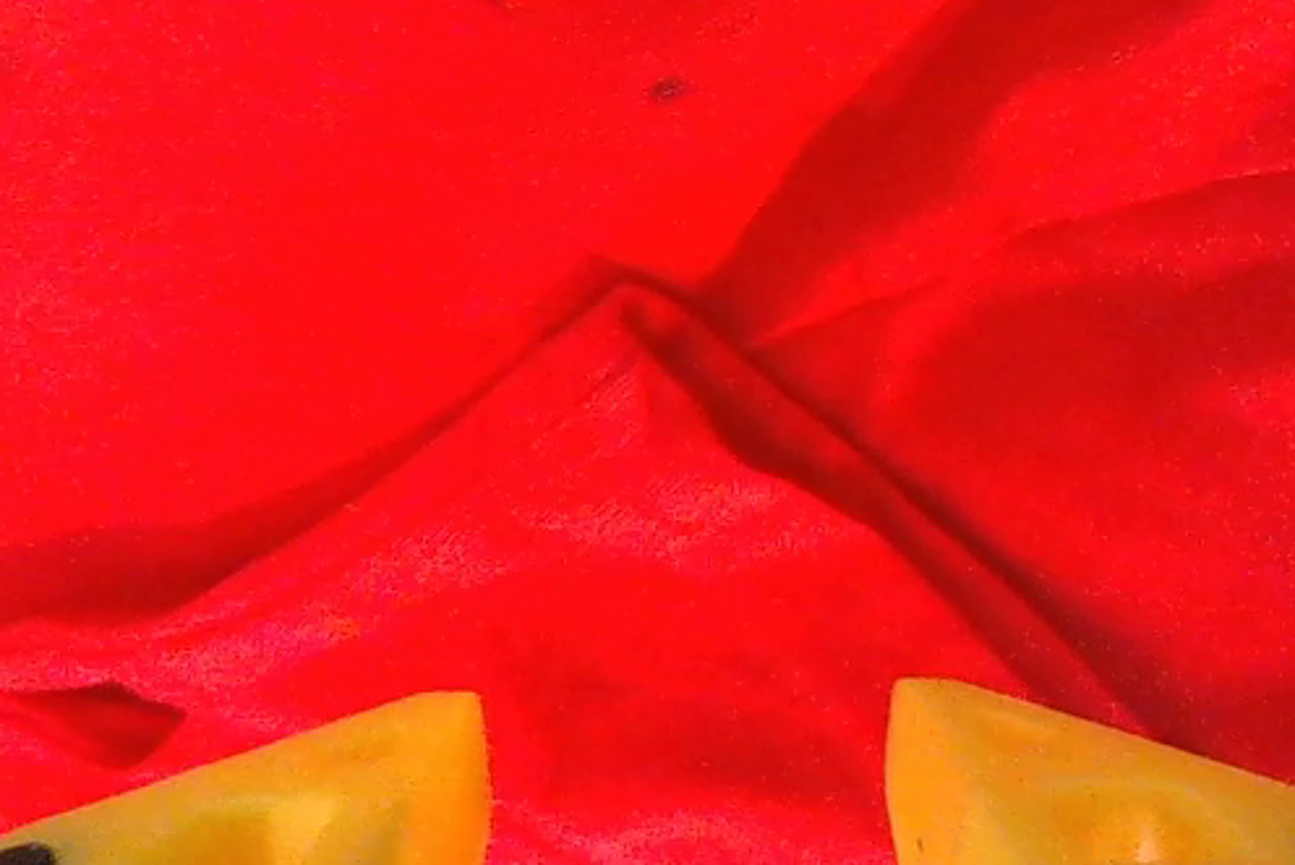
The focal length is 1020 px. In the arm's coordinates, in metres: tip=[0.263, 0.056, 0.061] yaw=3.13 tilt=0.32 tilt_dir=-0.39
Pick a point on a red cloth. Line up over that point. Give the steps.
Red cloth: pixel (706, 236)
Where the gripper would land: (771, 542)
Error right in the image ≈ -0.010 m
Error up in the image ≈ 0.037 m
Image right, in the arm's axes = (cos(yaw), sin(yaw)) = (cos(3.13), sin(3.13)) = (-1.000, 0.012)
Image up, in the arm's axes = (-sin(yaw), cos(yaw)) = (-0.012, -1.000)
Move = error right * image right + error up * image up = -0.010 * (-1.000, 0.012) + 0.037 * (-0.012, -1.000) = (0.010, -0.037) m
New position = tip + move = (0.263, 0.056) + (0.010, -0.037) = (0.273, 0.019) m
Length of the move = sqrt(0.010^2 + (-0.037)^2) = 0.038 m
Lined up already (within 0.02 m)? 0.038 >= 0.02, so no
